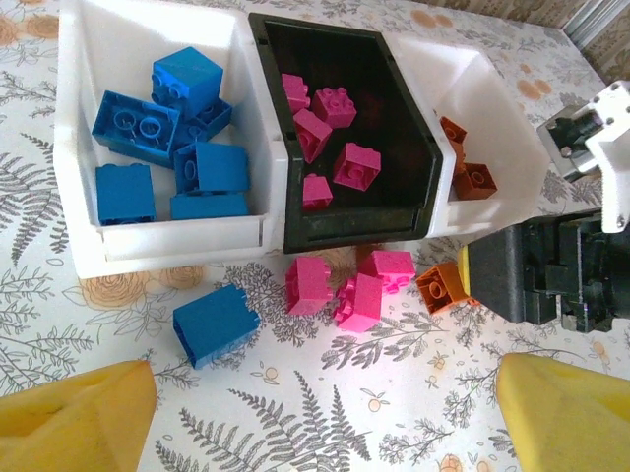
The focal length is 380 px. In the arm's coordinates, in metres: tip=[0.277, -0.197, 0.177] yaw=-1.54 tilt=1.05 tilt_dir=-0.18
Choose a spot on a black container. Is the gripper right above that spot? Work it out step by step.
Black container: pixel (331, 56)
Where the gripper would land: (232, 435)
Offset right in the picture ≈ 0.044 m
Offset up in the picture ≈ 0.291 m
Picture right, in the arm's axes = (cos(yaw), sin(yaw)) = (cos(-1.54), sin(-1.54)) = (0.031, -1.000)
Picture up, in the arm's axes = (-sin(yaw), cos(yaw)) = (1.000, 0.031)
Move = offset right × picture right + offset up × picture up = 0.044 × (0.031, -1.000) + 0.291 × (1.000, 0.031) = (0.292, -0.035) m
New position = tip + move = (0.277, -0.197) + (0.292, -0.035) = (0.569, -0.232) m
Distance to move = √(0.292² + (-0.035)²) = 0.294 m
Lined up (within 0.02 m)? 0.294 ≥ 0.02, so no
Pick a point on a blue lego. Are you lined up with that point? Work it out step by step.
Blue lego: pixel (125, 202)
Where the gripper would land: (232, 435)
Offset right in the picture ≈ -0.083 m
Offset up in the picture ≈ 0.123 m
Picture right, in the arm's axes = (cos(yaw), sin(yaw)) = (cos(-1.54), sin(-1.54)) = (0.031, -1.000)
Picture up, in the arm's axes = (-sin(yaw), cos(yaw)) = (1.000, 0.031)
Move = offset right × picture right + offset up × picture up = -0.083 × (0.031, -1.000) + 0.123 × (1.000, 0.031) = (0.120, 0.087) m
New position = tip + move = (0.277, -0.197) + (0.120, 0.087) = (0.397, -0.110) m
Distance to move = √(0.120² + 0.087²) = 0.148 m
Lined up (within 0.02 m)? 0.148 ≥ 0.02, so no
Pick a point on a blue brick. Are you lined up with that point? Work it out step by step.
Blue brick: pixel (187, 79)
Where the gripper would land: (232, 435)
Offset right in the picture ≈ -0.064 m
Offset up in the picture ≈ 0.215 m
Picture right, in the arm's axes = (cos(yaw), sin(yaw)) = (cos(-1.54), sin(-1.54)) = (0.031, -1.000)
Picture up, in the arm's axes = (-sin(yaw), cos(yaw)) = (1.000, 0.031)
Move = offset right × picture right + offset up × picture up = -0.064 × (0.031, -1.000) + 0.215 × (1.000, 0.031) = (0.213, 0.071) m
New position = tip + move = (0.277, -0.197) + (0.213, 0.071) = (0.490, -0.126) m
Distance to move = √(0.213² + 0.071²) = 0.225 m
Lined up (within 0.02 m)? 0.225 ≥ 0.02, so no
